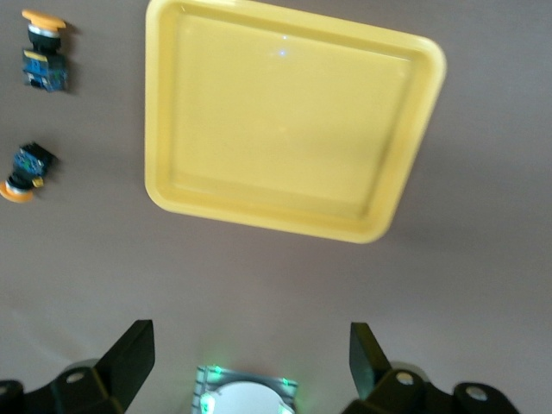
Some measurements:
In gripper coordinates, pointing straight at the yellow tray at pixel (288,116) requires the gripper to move up.
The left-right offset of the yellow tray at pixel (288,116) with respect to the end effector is 2.6 centimetres to the right.
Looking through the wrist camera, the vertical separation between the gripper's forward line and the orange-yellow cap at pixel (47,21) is 23.8 centimetres up.
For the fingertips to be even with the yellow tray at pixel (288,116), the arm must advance 27.5 centimetres.
